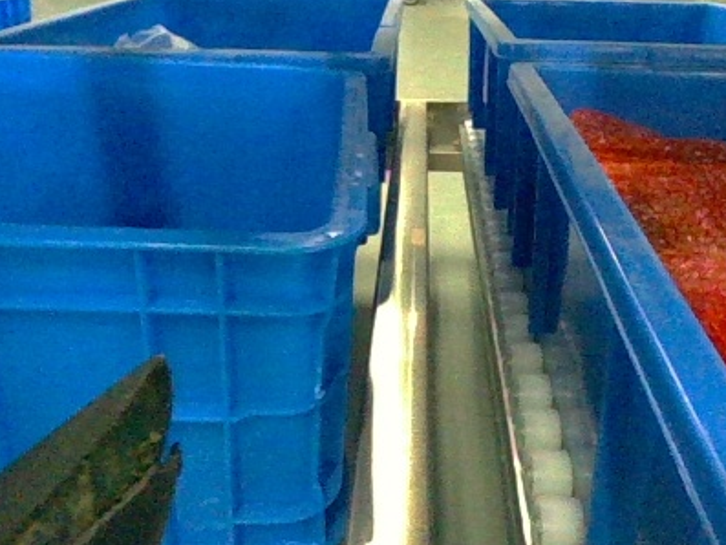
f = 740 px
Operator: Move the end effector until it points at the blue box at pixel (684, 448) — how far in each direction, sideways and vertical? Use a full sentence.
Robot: Along its own axes, the gripper should go toward the blue box at pixel (684, 448) by 0.058 meters to the right and 0.071 meters down.
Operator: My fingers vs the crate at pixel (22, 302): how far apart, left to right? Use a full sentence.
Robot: The horizontal offset in the image from the tool tip to the crate at pixel (22, 302) is 0.148 meters to the left.
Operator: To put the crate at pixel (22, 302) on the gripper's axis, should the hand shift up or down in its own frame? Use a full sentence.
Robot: To aim directly at the crate at pixel (22, 302), the end effector must shift, in its own frame, down.
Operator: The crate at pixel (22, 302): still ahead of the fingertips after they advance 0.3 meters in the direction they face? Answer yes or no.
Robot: No
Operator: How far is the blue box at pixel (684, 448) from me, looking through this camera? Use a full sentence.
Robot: The blue box at pixel (684, 448) appears at a camera distance of 0.180 meters.
